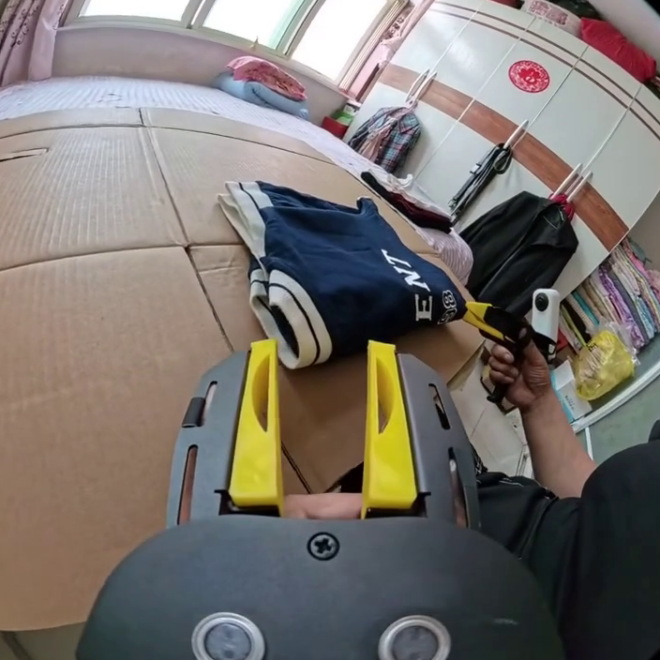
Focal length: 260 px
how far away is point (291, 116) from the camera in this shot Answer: Point (291, 116) sits about 71.2 in away.
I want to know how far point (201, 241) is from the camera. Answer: I'd estimate 11.7 in.
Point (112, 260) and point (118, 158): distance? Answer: Best guess: 12.4 in.
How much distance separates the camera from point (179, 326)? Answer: The depth is 8.4 in.
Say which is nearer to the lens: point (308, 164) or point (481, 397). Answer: point (308, 164)
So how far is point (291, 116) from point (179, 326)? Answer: Looks like 95.3 in.
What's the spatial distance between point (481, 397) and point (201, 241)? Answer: Just about 88.4 in.
